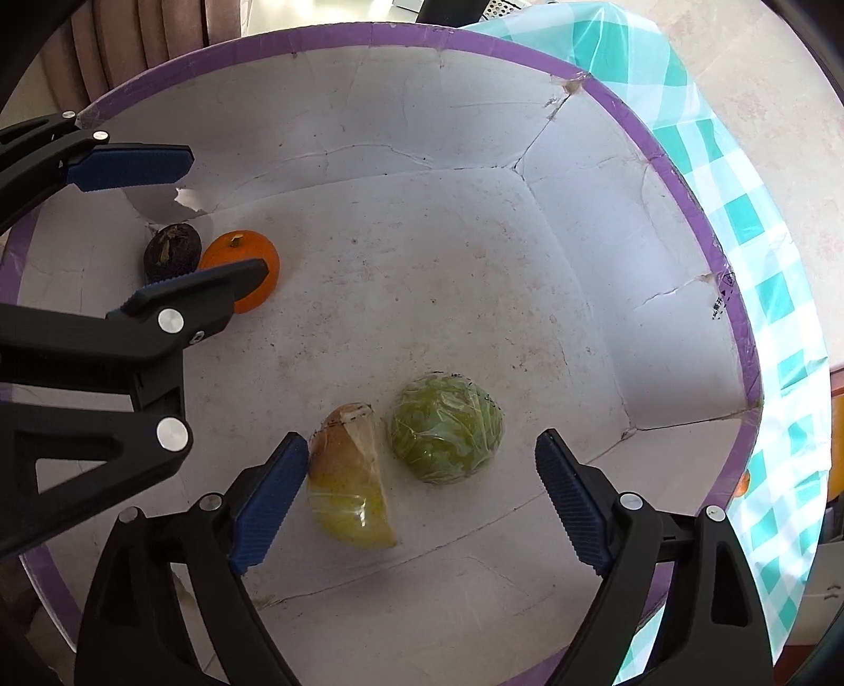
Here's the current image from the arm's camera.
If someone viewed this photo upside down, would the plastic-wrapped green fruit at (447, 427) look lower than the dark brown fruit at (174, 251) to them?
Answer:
no
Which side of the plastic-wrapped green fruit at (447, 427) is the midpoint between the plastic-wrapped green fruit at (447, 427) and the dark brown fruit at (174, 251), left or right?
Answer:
left
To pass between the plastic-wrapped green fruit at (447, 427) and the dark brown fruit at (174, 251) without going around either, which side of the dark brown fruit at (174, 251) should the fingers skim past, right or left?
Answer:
right
